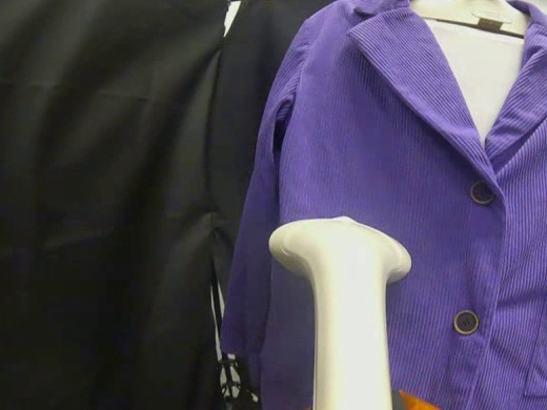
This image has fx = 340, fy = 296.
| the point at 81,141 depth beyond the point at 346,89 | 392 mm |
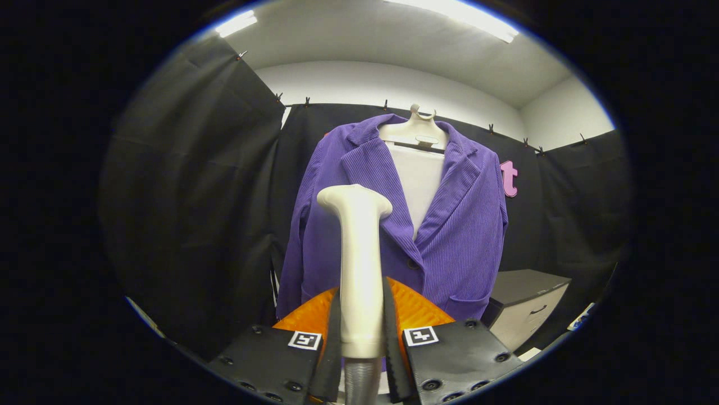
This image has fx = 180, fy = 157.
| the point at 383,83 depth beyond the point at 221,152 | 973 mm |
